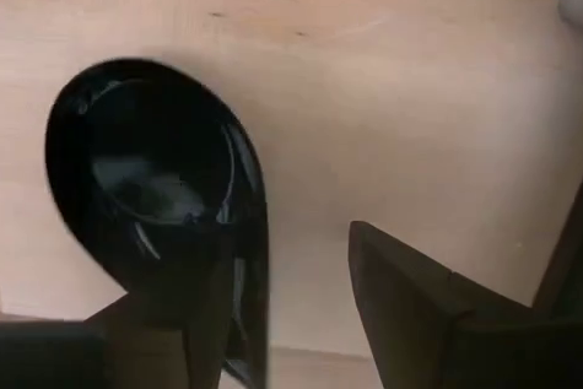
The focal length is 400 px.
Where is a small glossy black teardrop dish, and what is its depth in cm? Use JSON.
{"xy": [155, 176], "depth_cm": 10.4}
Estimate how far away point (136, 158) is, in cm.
10.3
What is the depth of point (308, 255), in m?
0.115
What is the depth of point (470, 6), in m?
0.093
